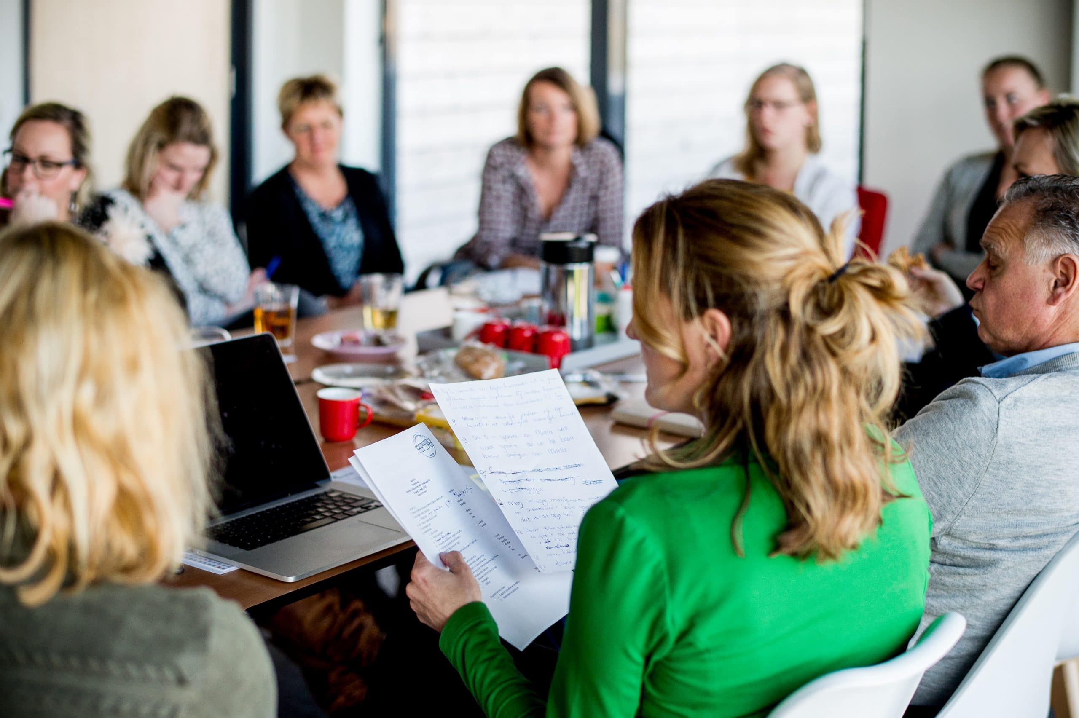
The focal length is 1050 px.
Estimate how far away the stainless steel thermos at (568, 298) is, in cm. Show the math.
Edge pixels: (572, 233), (572, 350)
Real span across the line of sight ≈ 29.3 cm
Apparent span = 350 − 233 = 117 px
Distance from the camera = focal length × real span ÷ apparent span = 1050 × 29.3 ÷ 117 = 262.9 cm
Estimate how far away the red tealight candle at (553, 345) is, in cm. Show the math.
Edge pixels: (552, 327), (552, 368)
Real span across the line of sight ≈ 9.6 cm
Apparent span = 368 − 327 = 41 px
Distance from the camera = focal length × real span ÷ apparent span = 1050 × 9.6 ÷ 41 = 245.9 cm
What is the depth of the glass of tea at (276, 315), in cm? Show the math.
Edge pixels: (279, 283), (280, 347)
Real span across the line of sight ≈ 15.2 cm
Apparent span = √((280 − 279)² + (347 − 283)²) = 64 px
Distance from the camera = focal length × real span ÷ apparent span = 1050 × 15.2 ÷ 64 = 249.4 cm
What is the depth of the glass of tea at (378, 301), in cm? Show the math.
Edge pixels: (381, 273), (381, 330)
Real span across the line of sight ≈ 14.1 cm
Apparent span = 330 − 273 = 57 px
Distance from the camera = focal length × real span ÷ apparent span = 1050 × 14.1 ÷ 57 = 259.7 cm
